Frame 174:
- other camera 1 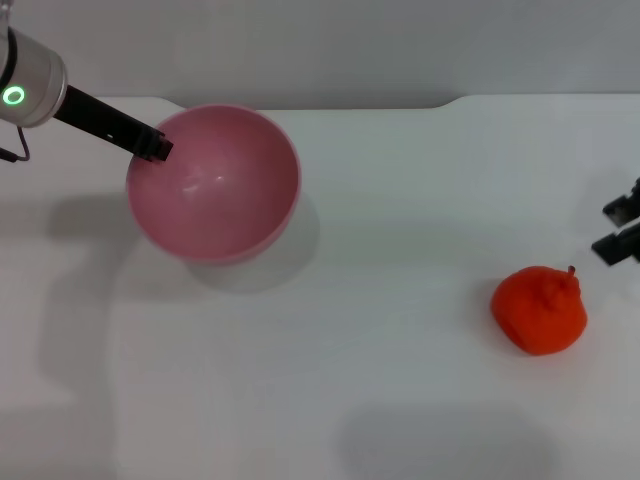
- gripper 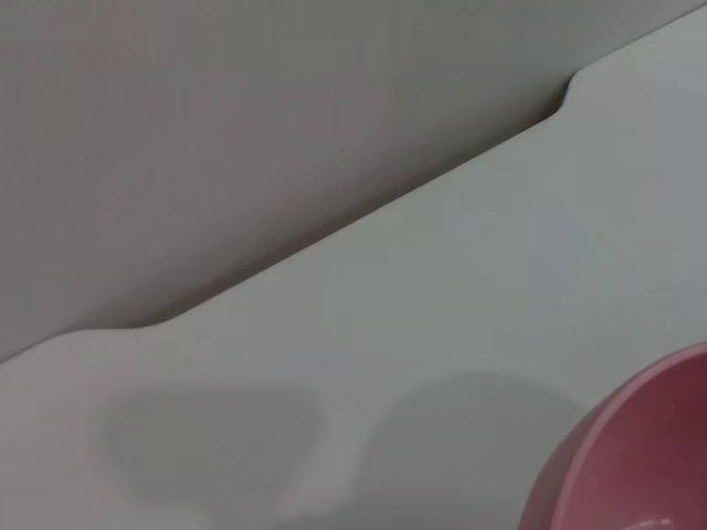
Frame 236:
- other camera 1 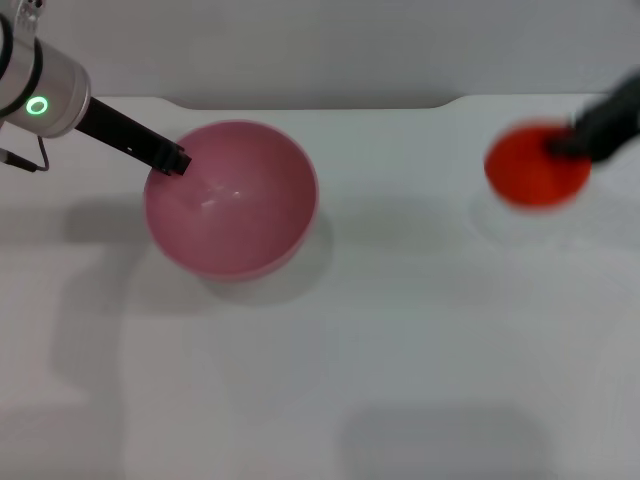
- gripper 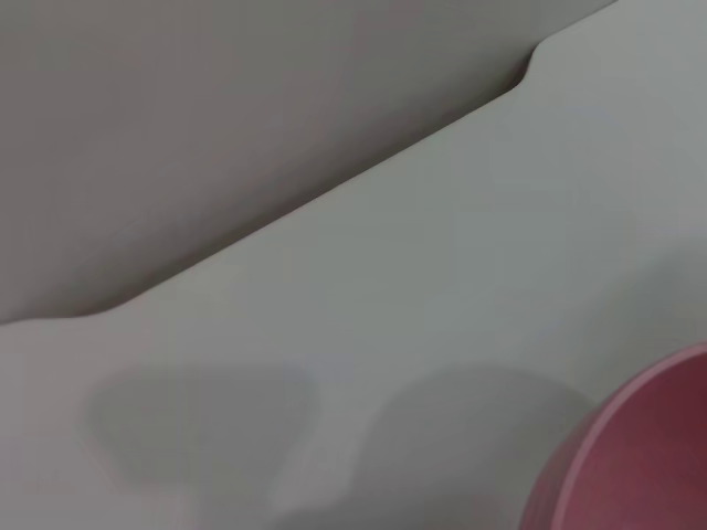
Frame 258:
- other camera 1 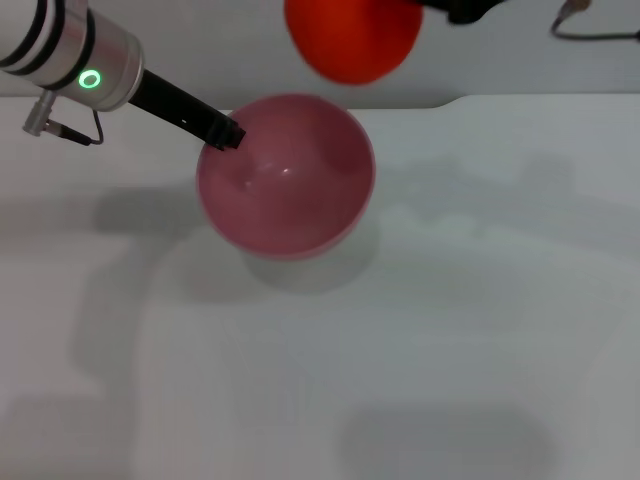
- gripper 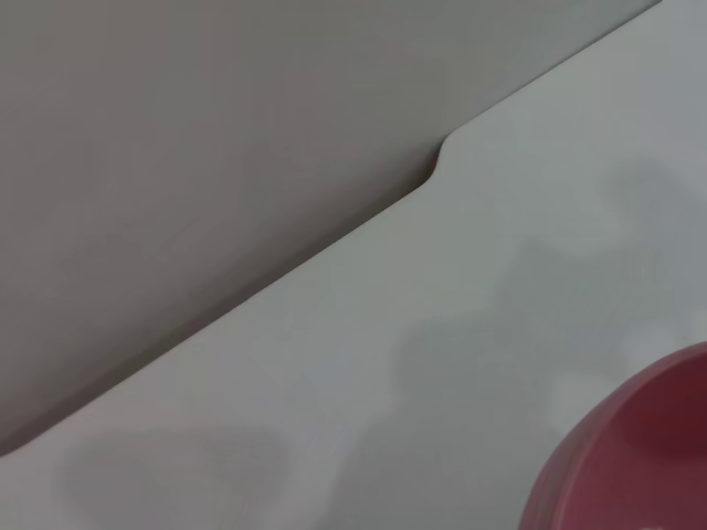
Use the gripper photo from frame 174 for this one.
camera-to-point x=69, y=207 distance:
303 millimeters.
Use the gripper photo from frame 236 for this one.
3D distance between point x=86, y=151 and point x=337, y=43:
139 millimeters.
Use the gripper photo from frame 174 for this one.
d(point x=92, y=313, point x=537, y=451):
244 millimeters.
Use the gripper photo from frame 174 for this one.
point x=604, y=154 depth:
456 millimeters.
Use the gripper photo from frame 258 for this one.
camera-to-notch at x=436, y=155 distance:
516 millimeters.
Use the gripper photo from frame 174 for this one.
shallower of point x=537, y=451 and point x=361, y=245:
Point x=537, y=451.
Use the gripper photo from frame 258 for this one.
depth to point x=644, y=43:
589 millimeters.
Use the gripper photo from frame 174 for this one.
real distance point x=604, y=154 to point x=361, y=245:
183 millimeters.
